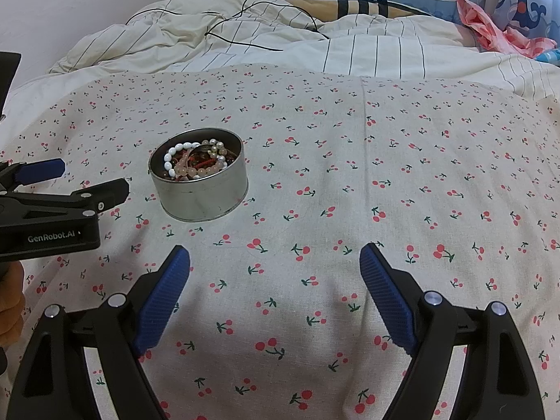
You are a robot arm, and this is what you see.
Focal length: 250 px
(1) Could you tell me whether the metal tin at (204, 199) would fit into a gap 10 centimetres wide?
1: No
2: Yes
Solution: 2
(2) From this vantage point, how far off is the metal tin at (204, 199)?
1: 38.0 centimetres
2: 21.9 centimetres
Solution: 2
